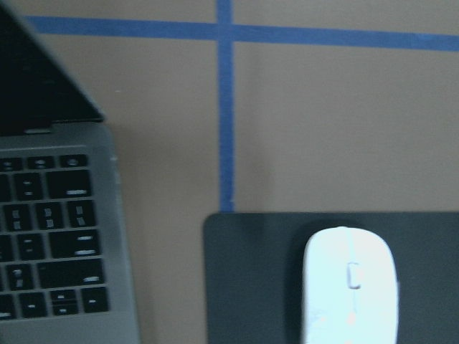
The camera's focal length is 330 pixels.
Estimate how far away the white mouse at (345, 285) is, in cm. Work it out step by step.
True size ≈ 5.9 cm
Edges: (303, 285), (397, 285)
Size in the image = 397 − 303 = 94 px
Distance = focal length × true size ÷ size in the image = 330 × 5.9 ÷ 94 = 20.7 cm
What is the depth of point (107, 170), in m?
0.20
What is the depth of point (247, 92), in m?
0.20
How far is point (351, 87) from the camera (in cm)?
20.6
